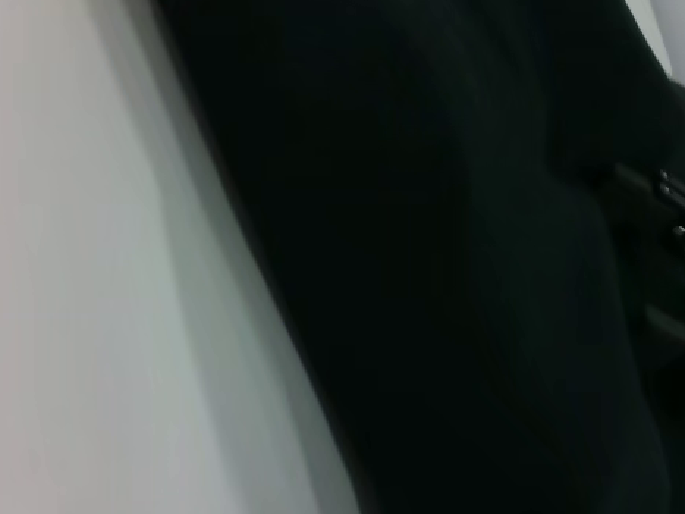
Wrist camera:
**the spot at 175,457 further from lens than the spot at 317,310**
nope

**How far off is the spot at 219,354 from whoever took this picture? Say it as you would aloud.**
eighteen centimetres

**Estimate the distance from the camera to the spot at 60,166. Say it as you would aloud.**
sixteen centimetres

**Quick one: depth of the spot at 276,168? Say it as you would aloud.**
twenty centimetres

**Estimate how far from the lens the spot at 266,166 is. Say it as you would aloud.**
twenty centimetres

